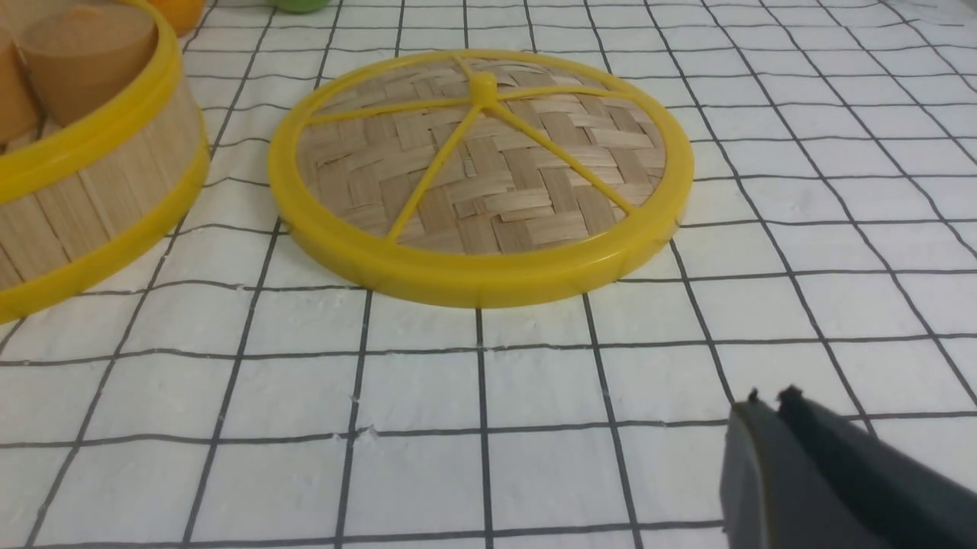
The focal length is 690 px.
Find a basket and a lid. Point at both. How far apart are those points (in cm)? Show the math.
Basket: pixel (98, 191), depth: about 29.7 cm
Lid: pixel (489, 175), depth: about 32.8 cm
Difference across the image: about 16.7 cm
Depth difference = 32.8 - 29.7 = 3.1 cm
Total distance = sqrt(difference across the image^2 + depth difference^2) = sqrt(16.7^2 + 3.1^2) = 17.0 cm
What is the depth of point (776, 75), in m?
0.470
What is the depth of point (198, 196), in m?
0.361
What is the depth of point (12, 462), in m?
0.244
